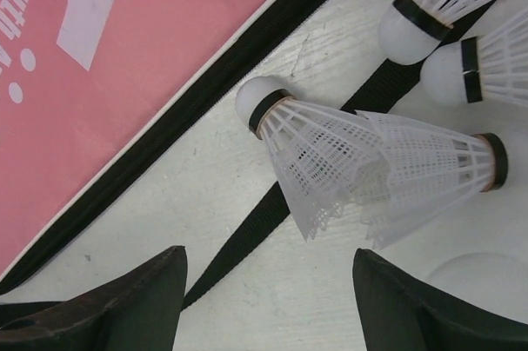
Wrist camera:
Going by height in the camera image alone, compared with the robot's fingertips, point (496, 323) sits lower.
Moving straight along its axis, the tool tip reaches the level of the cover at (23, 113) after 4.0 inches.
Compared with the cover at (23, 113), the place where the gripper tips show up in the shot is lower.
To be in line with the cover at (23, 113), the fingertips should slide 5.7 inches left.
